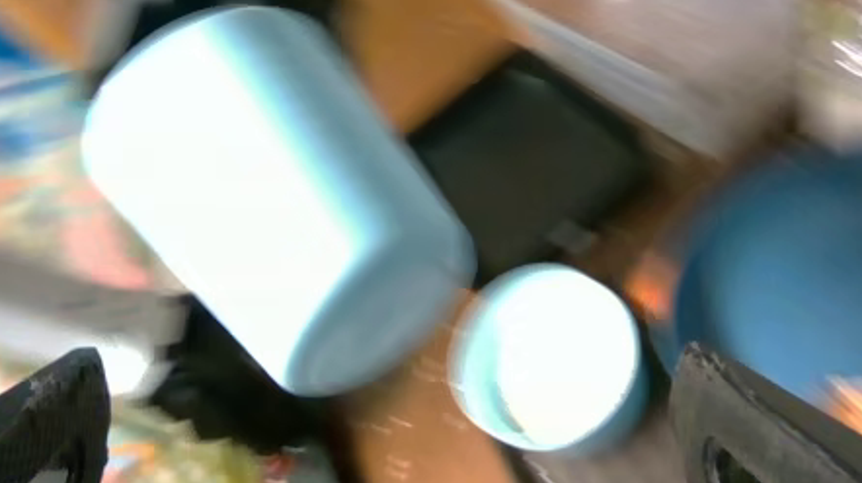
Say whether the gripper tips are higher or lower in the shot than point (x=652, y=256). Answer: lower
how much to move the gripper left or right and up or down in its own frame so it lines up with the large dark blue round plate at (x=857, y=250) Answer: 0.271 m to the right, 0.128 m down
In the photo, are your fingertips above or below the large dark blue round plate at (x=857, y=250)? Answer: below
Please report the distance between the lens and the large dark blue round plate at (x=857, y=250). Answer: 0.372 m
